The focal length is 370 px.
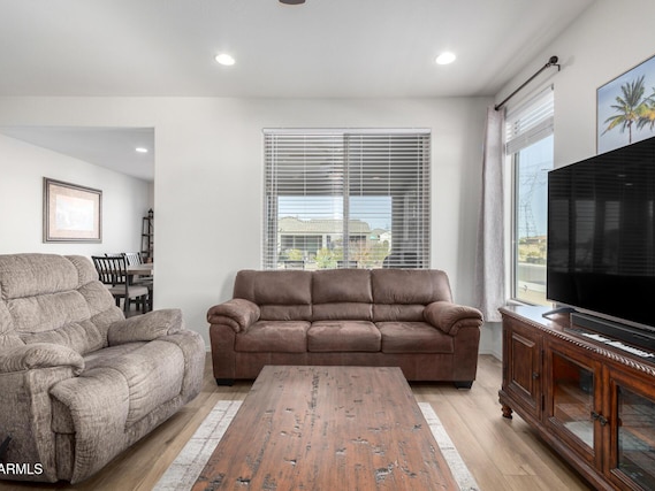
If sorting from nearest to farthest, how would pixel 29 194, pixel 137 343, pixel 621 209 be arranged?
pixel 621 209 → pixel 137 343 → pixel 29 194

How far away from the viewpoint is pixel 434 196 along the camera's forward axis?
3.94 metres

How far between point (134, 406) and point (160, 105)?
10.5ft

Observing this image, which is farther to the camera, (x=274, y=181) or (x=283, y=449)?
(x=274, y=181)

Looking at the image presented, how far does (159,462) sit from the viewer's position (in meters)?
1.94

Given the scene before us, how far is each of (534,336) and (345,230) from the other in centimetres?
229

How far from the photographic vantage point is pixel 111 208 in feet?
24.3

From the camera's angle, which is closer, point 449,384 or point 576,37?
point 576,37

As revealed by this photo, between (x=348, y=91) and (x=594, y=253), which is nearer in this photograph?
(x=594, y=253)

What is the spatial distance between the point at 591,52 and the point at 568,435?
234 cm

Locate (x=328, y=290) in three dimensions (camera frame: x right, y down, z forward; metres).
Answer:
(0.01, 0.43, 3.60)

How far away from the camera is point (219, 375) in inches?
119

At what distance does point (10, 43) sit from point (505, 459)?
437 centimetres

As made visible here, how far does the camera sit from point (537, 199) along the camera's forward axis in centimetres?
328

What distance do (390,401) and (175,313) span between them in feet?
5.47

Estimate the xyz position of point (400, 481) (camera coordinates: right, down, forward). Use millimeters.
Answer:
(224, 728, 1155)

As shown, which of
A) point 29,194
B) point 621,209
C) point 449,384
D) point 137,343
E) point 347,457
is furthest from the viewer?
point 29,194

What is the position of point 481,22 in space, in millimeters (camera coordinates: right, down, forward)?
(1064, -1542, 2581)

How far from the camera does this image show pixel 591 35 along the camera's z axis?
95.9 inches

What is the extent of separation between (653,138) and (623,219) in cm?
37

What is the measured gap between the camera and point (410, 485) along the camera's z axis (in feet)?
3.72

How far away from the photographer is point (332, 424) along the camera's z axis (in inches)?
60.3

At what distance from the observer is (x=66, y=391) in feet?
5.40
